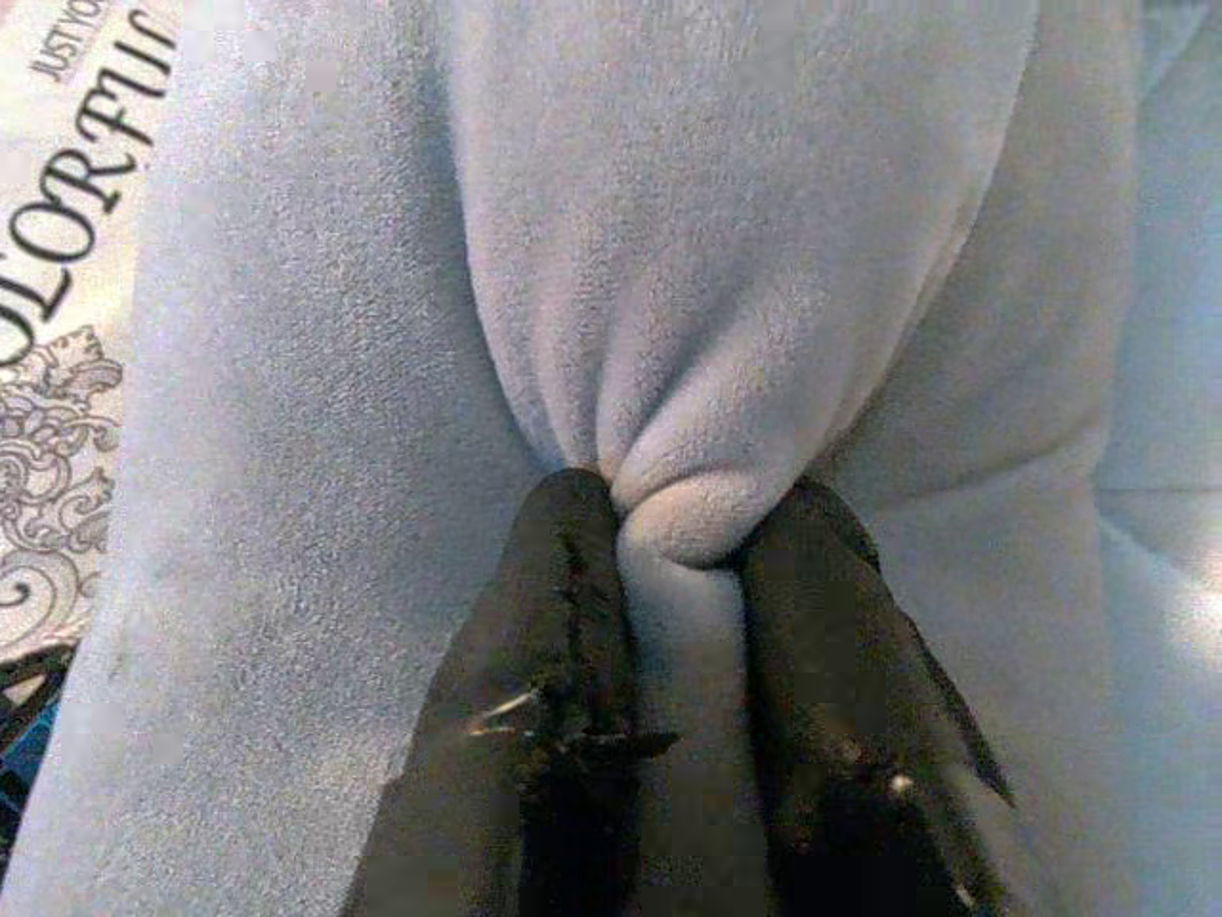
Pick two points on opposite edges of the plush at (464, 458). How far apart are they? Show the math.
True span ≈ 14.0 cm
Edges: (121, 458), (1096, 458)
Span in the image = 1096 - 121 = 975 px
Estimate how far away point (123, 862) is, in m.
0.088
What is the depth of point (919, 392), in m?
0.098
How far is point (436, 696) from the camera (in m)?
0.066
